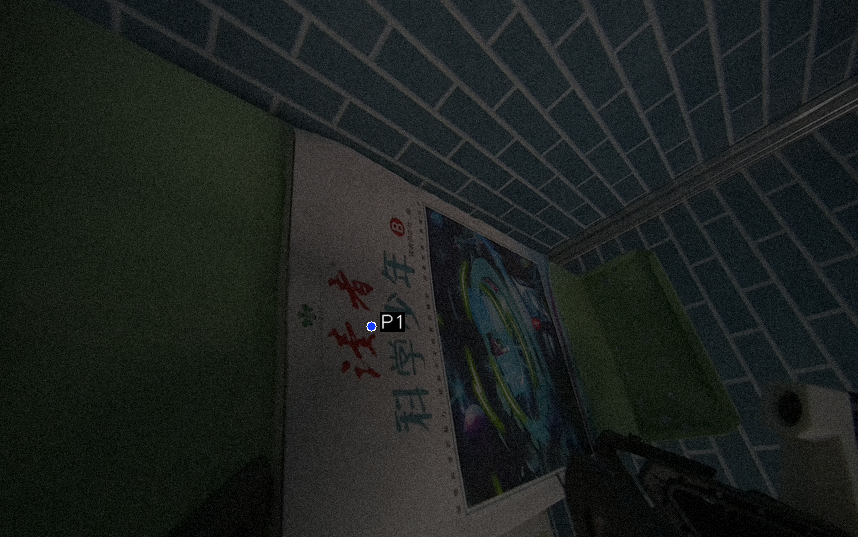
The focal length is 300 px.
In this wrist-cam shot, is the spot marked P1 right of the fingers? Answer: no
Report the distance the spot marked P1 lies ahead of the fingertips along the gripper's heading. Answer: 2.2 inches
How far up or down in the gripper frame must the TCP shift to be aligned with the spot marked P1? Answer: up by 0.5 inches
